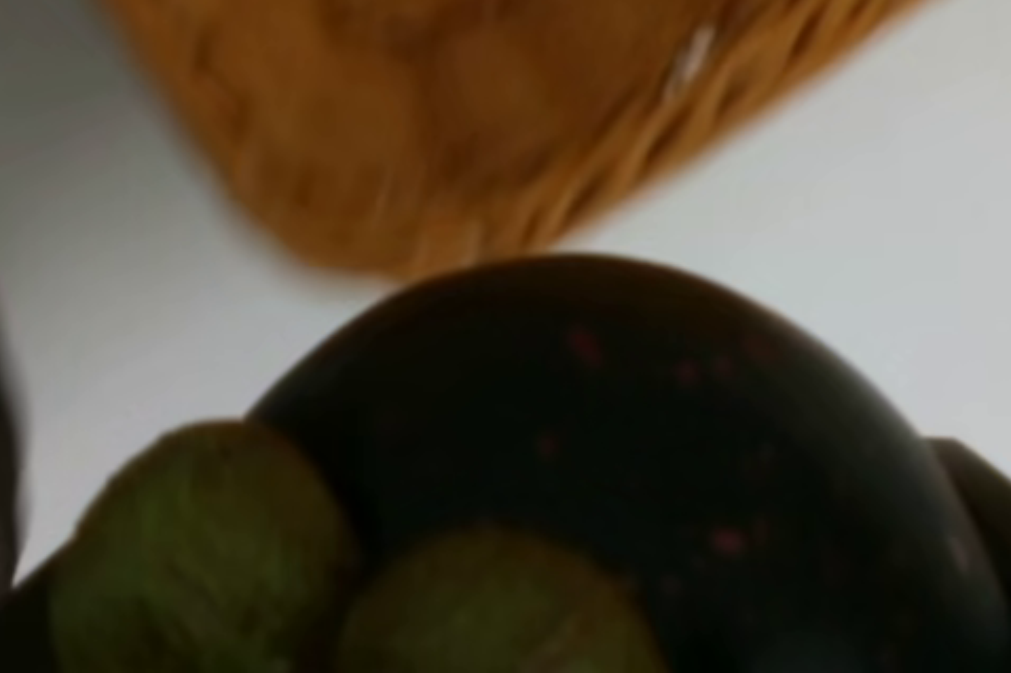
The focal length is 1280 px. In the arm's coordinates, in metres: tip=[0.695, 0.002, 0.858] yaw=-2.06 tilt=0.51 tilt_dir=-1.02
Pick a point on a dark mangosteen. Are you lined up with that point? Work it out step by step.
Dark mangosteen: pixel (652, 451)
Where the gripper would land: (558, 485)
Offset right in the image ≈ -0.007 m, after correcting for the viewing angle (in raw pixels, the point is right of the landing spot)
Offset up in the image ≈ 0.011 m
Image right, in the arm's axes = (cos(yaw), sin(yaw)) = (cos(-2.06), sin(-2.06)) = (-0.470, -0.883)
Image up, in the arm's axes = (-sin(yaw), cos(yaw)) = (0.883, -0.470)
Move = offset right * image right + offset up * image up = -0.007 * (-0.470, -0.883) + 0.011 * (0.883, -0.470) = (0.013, 0.001) m
Goal = tip + move = (0.695, 0.002) + (0.013, 0.001) = (0.708, 0.003) m
Length of the move = sqrt(0.013^2 + 0.001^2) = 0.013 m
Lined up (within 0.02 m)? 0.013 < 0.02, so yes
